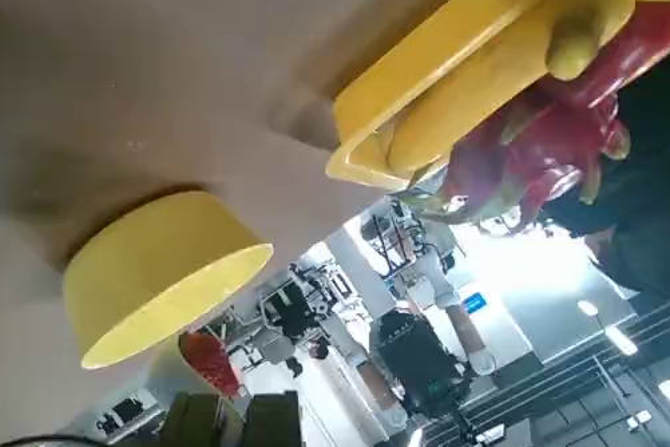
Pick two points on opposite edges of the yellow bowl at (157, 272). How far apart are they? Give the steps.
Real size ~ 9.7 cm
Edges: (70, 321), (239, 222)
Size in pixels = sqrt((239 - 70)**2 + (321 - 222)**2) = 196 px
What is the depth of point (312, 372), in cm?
712.8
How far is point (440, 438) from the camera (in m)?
6.380
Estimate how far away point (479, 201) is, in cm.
35.6
